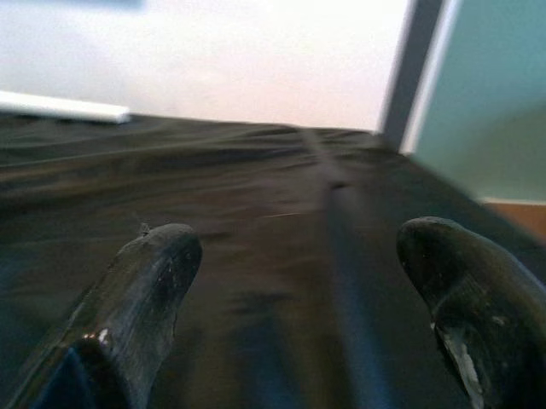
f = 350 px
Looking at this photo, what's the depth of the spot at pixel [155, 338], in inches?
around 2.8 in
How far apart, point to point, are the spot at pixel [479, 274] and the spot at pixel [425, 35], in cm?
around 76.0 cm
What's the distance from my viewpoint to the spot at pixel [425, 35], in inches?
around 27.2 in
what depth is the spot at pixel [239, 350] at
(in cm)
around 14.8 cm
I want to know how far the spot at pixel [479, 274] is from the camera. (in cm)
around 6.8 cm
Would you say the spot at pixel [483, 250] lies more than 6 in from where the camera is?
nope
